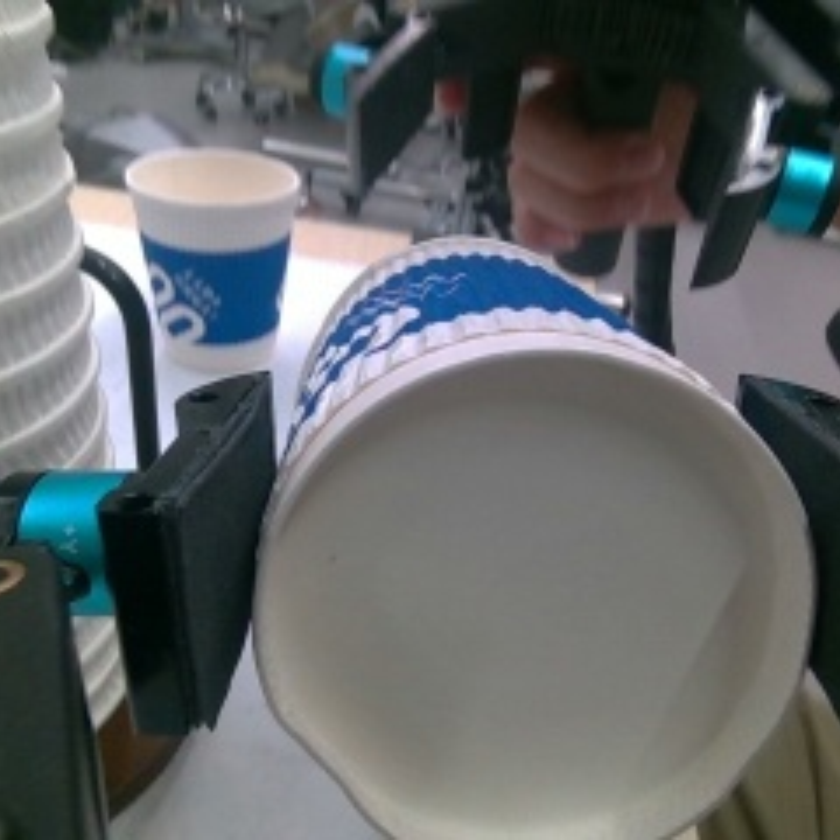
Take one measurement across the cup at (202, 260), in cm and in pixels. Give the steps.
True span ≈ 6.2 cm
Endpoints: (148, 260), (285, 260)
Span in the image = 285 − 148 = 137 px
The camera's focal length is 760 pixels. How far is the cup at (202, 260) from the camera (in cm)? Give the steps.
Distance = focal length × true span ÷ span in the image = 760 × 6.2 ÷ 137 = 34.4 cm
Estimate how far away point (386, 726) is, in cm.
8.4
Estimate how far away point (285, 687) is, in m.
0.08
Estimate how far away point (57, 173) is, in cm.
14.4
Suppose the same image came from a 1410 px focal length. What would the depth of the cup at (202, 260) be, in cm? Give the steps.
Distance = focal length × true span ÷ span in the image = 1410 × 6.2 ÷ 137 = 63.8 cm
